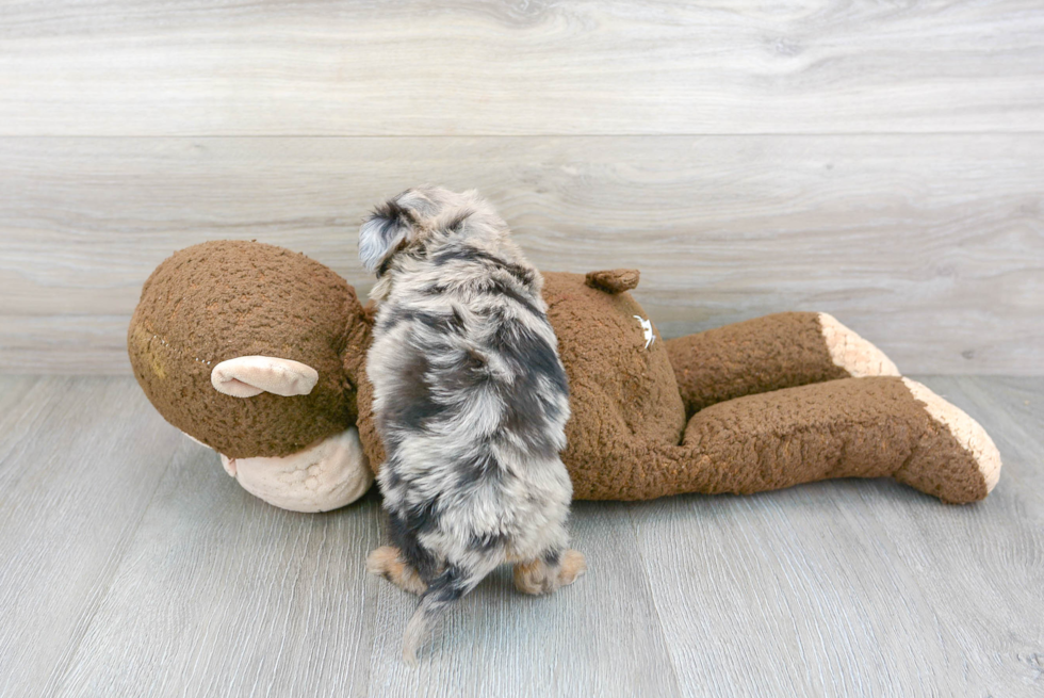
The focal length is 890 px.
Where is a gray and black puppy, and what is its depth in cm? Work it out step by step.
Location: (465, 405)
Endpoints: (413, 661), (442, 191)
Size in the image = √((442 - 413)² + (661 - 191)²) = 471 px
Physical size ≈ 30.3 cm
Depth = focal length × physical size / size in the image = 890 × 30.3 / 471 = 57.3 cm
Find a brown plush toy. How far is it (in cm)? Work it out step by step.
Location: (626, 389)
Endpoints: (128, 344), (991, 440)
Size in the image = √((991 - 128)² + (440 - 344)²) = 868 px
Physical size ≈ 65.5 cm
Depth = focal length × physical size / size in the image = 890 × 65.5 / 868 = 67.2 cm
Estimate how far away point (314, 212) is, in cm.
77.9
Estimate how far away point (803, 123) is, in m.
0.770
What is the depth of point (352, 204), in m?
0.777
